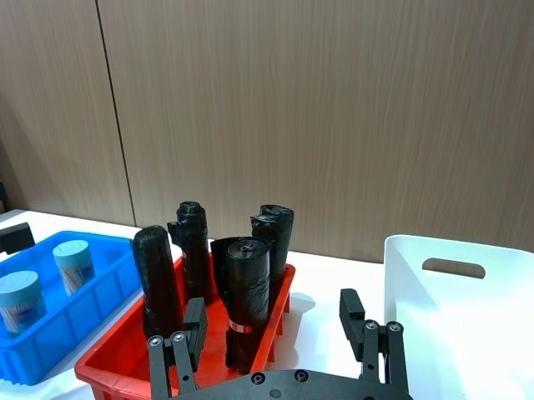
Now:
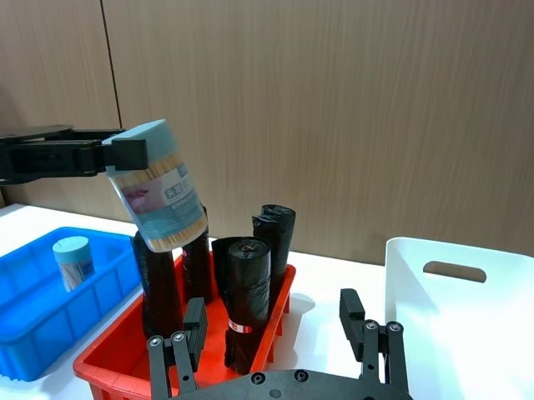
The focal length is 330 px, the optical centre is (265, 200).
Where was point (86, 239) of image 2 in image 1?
[86, 243]
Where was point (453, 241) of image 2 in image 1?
[452, 238]
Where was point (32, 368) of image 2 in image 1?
[35, 372]
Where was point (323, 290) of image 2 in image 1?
[323, 289]
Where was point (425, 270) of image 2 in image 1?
[424, 267]
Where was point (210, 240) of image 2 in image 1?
[209, 241]
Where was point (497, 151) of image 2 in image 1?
[494, 147]
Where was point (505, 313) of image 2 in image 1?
[504, 309]
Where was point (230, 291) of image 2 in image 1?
[230, 291]
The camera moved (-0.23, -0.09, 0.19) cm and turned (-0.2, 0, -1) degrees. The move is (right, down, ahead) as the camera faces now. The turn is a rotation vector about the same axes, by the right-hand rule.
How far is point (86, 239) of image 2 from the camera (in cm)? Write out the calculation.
In image 1: (86, 243)
Lens distortion: small
Corrected for the turn = (86, 243) rotated by (0.2, 0, 1) degrees = (85, 239)
Shift in x = 85 - 86 = -1 px, too small to triangulate
Depth ~ 51.5 cm
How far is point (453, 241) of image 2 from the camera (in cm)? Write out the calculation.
In image 1: (452, 238)
Lens distortion: small
Corrected for the turn = (452, 238) rotated by (0.2, 0, 1) degrees = (451, 240)
Shift in x = 451 - 453 = -2 px, too small to triangulate
Depth ~ 55.2 cm
